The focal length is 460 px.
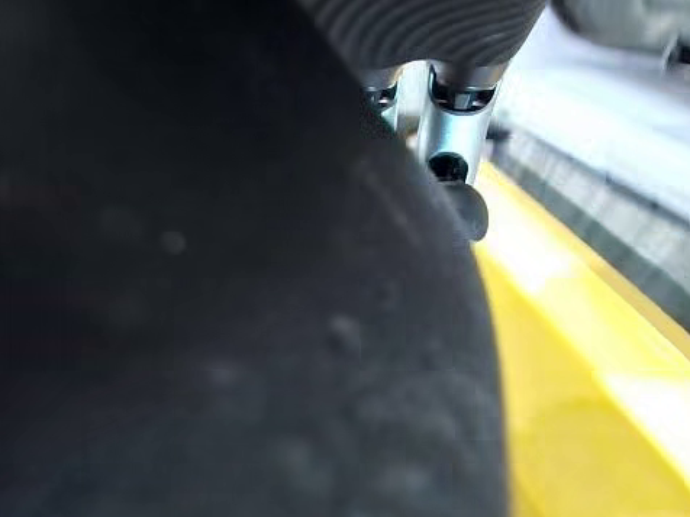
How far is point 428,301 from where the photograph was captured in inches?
2.21

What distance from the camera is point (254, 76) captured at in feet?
0.165

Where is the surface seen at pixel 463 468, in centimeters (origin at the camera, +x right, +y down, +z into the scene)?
(1.4, 2.5, 5.3)

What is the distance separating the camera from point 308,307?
48 millimetres

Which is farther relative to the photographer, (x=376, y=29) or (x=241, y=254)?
(x=376, y=29)

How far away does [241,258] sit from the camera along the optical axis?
0.152 feet

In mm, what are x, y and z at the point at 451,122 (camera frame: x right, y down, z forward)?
(31, -39, 134)

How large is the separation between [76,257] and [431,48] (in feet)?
0.259

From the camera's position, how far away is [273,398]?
45 millimetres

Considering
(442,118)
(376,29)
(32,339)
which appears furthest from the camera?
(442,118)

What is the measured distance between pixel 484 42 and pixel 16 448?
0.327ft

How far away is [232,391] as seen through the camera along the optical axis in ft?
0.144

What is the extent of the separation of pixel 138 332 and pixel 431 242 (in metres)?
0.036

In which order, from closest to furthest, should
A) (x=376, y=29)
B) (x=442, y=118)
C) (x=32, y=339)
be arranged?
1. (x=32, y=339)
2. (x=376, y=29)
3. (x=442, y=118)

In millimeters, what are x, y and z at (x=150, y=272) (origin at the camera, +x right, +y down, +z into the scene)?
(-19, 1, 43)

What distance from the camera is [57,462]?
0.038m

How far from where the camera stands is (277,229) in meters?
0.048

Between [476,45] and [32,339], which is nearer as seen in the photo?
[32,339]

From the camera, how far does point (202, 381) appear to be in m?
0.043

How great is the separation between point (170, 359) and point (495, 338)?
45 millimetres
